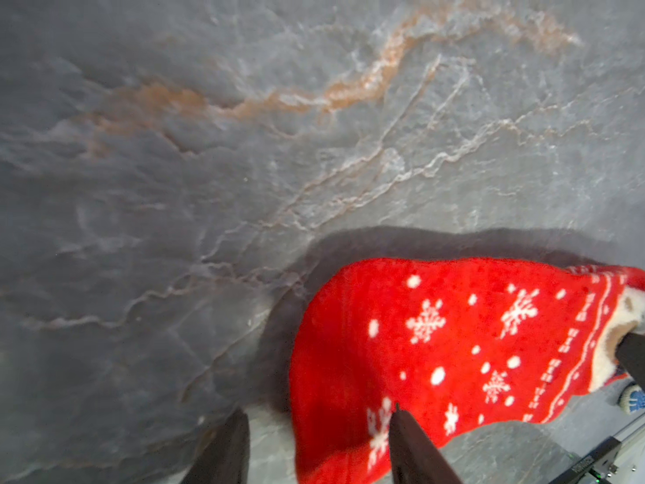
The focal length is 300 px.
Q1. How far the fingers are from the matching red sock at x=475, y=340?
(A) 128 mm
(B) 70 mm
A1. B

